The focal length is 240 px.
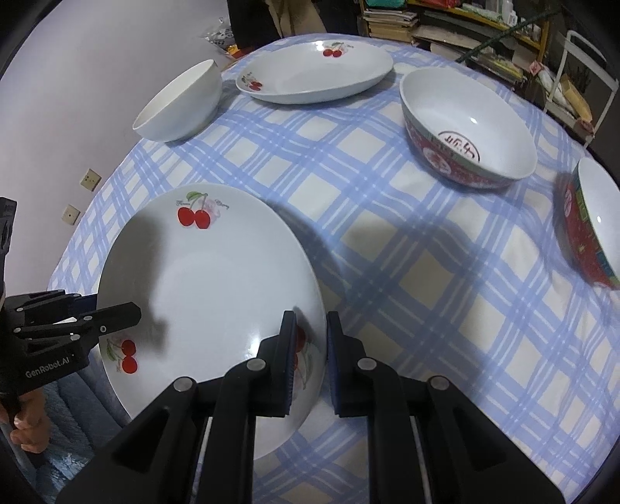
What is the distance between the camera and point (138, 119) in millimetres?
227

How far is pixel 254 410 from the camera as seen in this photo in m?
0.064

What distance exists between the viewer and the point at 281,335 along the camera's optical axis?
0.096 metres

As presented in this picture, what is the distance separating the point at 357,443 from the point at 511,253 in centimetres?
15.8

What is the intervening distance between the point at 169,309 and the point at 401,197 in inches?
7.47

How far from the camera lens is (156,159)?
259 millimetres

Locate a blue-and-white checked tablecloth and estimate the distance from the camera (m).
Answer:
[387,216], 0.153 m

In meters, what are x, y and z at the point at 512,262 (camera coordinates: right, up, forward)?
(0.135, -0.003, 0.117)

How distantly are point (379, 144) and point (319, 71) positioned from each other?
170mm

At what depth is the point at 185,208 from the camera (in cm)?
15.3

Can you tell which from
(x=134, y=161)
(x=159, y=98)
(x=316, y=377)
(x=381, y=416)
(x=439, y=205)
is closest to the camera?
(x=381, y=416)

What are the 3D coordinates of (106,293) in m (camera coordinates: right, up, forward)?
(-0.163, -0.029, 0.139)

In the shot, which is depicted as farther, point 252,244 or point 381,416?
point 252,244

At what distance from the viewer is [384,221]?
0.153 m

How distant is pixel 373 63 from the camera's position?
223 mm

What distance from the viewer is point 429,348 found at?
0.398 ft

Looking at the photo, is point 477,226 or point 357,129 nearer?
point 477,226

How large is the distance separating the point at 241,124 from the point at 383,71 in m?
0.165

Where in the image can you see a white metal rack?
[592,66]
